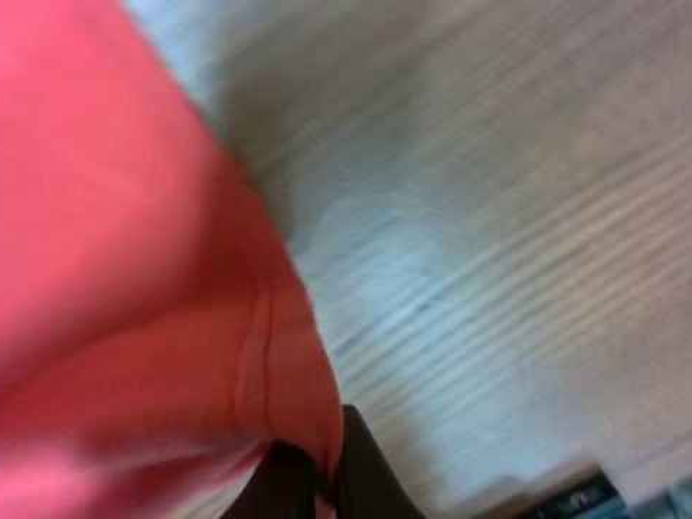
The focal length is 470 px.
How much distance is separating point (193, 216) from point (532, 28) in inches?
5.85

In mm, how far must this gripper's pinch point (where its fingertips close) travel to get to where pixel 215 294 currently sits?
117

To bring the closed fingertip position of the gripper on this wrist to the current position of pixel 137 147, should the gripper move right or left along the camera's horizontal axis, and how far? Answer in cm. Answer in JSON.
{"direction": "left", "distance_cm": 7.3}

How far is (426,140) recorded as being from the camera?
7.51 inches

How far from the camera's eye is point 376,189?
197 millimetres

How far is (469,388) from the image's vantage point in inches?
10.31

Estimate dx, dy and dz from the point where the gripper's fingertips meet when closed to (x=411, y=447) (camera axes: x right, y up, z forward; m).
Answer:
(0.043, -0.076, 0.182)

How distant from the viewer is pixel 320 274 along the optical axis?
212 mm

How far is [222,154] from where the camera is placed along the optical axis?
178 millimetres

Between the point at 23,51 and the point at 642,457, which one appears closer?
the point at 23,51

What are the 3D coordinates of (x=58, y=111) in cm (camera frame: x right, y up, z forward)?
(-10.1, 5.2, 15.9)

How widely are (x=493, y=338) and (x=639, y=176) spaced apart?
10.1cm

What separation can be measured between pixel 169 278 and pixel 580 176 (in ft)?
0.604

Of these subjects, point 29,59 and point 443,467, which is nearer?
point 29,59

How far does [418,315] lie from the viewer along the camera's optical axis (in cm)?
23.2

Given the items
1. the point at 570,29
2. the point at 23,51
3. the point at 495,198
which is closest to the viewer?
the point at 23,51

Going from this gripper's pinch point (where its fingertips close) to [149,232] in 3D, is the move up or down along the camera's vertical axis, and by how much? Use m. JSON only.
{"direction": "up", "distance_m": 0.045}

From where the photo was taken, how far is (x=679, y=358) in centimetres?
28.0

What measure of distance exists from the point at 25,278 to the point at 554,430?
0.296 metres

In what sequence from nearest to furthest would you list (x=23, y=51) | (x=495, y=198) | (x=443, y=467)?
(x=23, y=51) < (x=495, y=198) < (x=443, y=467)

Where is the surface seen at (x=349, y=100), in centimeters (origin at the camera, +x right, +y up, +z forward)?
(0.1, 6.0, 17.8)

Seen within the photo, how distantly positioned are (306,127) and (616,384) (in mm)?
237

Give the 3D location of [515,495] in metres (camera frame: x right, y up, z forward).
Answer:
(0.113, -0.158, 0.317)

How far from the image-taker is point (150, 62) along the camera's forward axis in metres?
0.158

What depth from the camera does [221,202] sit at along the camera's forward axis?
7.30 inches

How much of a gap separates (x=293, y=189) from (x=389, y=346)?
0.097 meters

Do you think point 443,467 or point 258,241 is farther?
point 443,467
